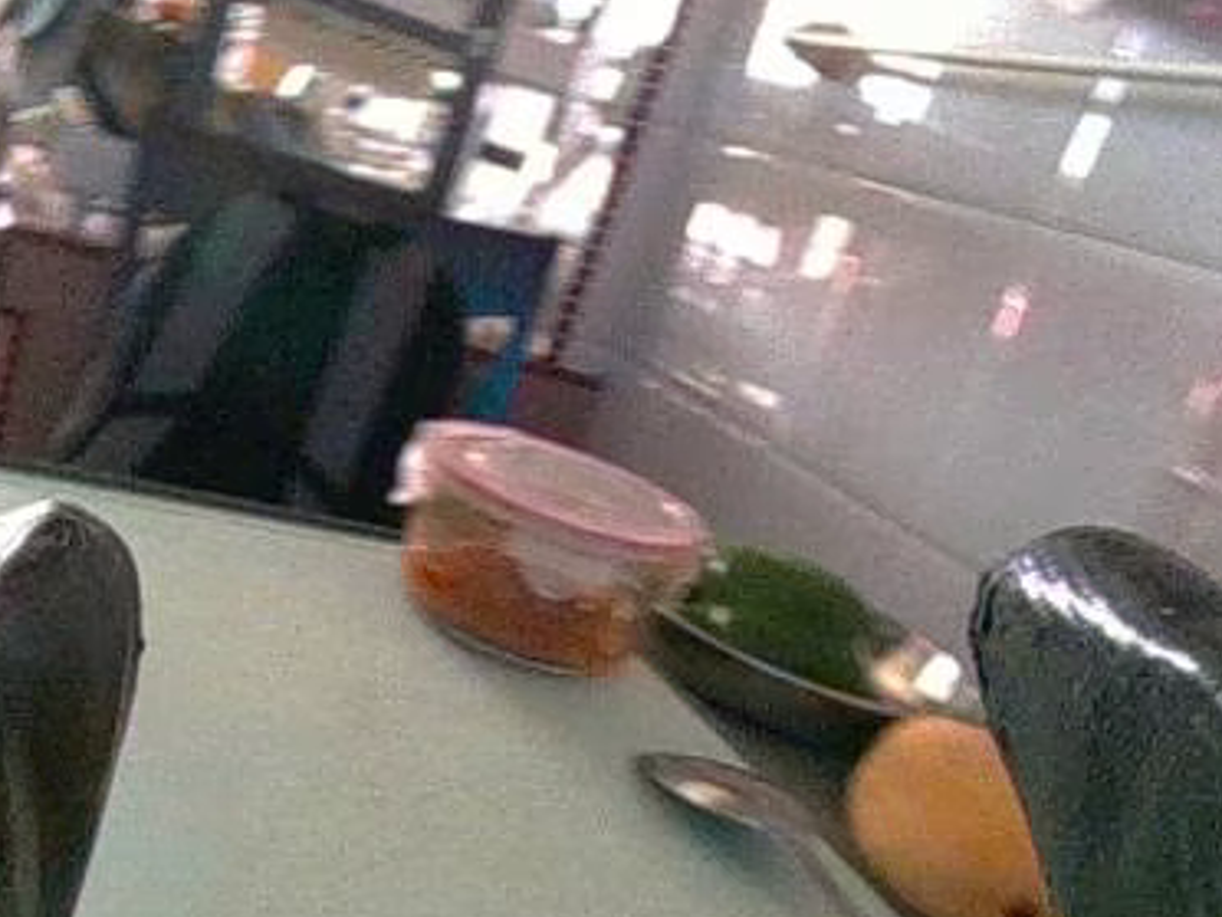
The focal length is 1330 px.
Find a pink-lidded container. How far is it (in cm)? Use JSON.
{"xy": [533, 540], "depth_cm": 43.6}
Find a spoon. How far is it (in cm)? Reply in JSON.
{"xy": [878, 912], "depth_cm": 34.0}
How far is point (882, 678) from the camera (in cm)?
53.0
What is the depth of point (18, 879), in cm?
7.6
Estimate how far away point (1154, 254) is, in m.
0.823
